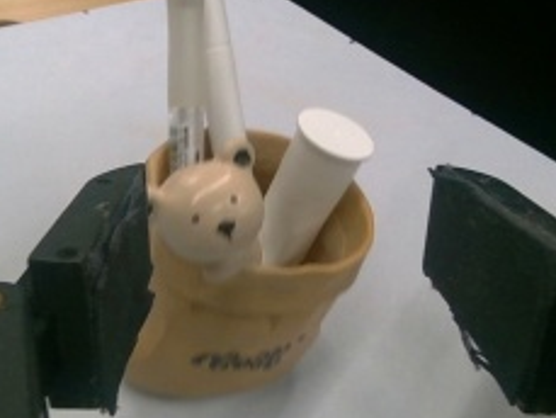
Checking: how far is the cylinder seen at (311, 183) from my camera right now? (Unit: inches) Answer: Approx. 6.7 in.
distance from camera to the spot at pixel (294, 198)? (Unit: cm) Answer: Approx. 17.2 cm.
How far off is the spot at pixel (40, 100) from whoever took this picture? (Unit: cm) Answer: Approx. 28.7 cm.
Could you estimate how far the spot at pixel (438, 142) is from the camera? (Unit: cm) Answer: Approx. 39.5 cm.
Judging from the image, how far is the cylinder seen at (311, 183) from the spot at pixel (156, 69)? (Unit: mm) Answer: Approx. 217 mm.
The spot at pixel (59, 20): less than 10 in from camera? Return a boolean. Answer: False
